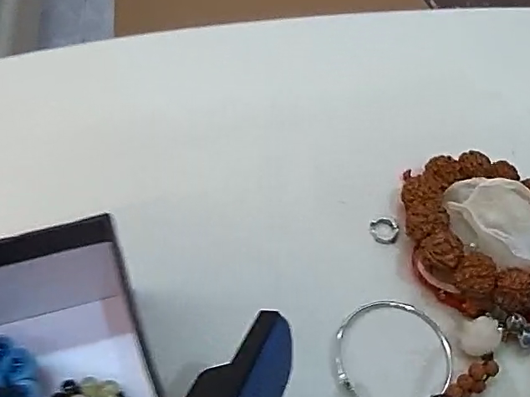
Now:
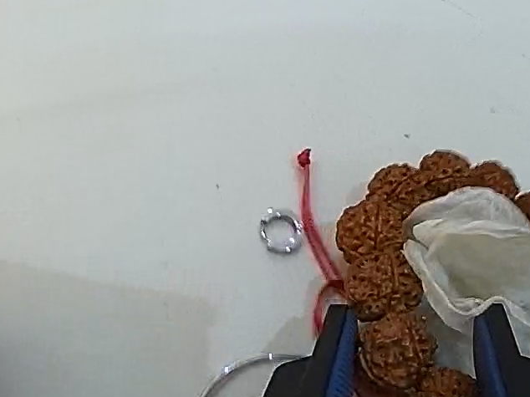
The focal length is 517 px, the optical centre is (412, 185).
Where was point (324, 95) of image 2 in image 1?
[402, 144]
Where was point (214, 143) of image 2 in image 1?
[336, 174]
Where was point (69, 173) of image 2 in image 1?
[241, 192]
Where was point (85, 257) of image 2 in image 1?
[259, 244]
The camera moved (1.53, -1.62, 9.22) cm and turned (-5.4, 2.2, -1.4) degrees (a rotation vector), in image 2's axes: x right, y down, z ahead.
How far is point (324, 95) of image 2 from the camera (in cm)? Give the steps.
Same point in image 1: (402, 144)
Lens distortion: small
With the camera's turn undone = (402, 144) rotated by (5.4, -2.2, 1.4) degrees = (383, 94)
Parallax in x = 383 - 324 = 59 px
Pixels from centre = 383 - 412 = -29 px
Depth = (focal length * move right - pixels from centre * move ahead) / parallax = (517 * 1.53 - (-29) * 9.22) / 59 = (791.01 - (-267.38)) / 59 = 1058.39 / 59 = 17.9 cm
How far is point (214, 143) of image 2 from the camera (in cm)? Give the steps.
Same point in image 1: (336, 174)
Lens distortion: too large to triangulate
Depth ≈ 15.1 cm
